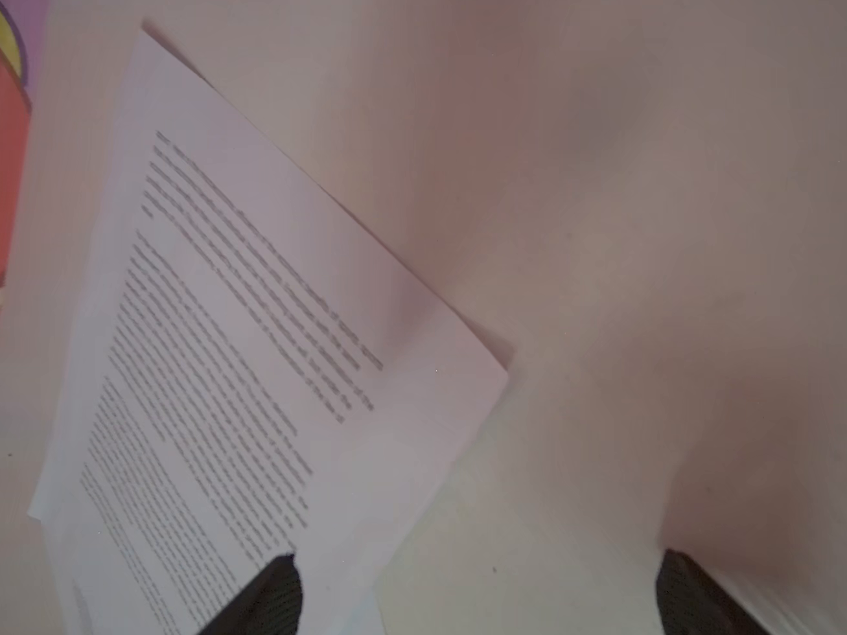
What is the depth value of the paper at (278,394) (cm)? Approx. 16.4 centimeters.
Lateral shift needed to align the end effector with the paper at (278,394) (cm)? 7.2 centimeters left.
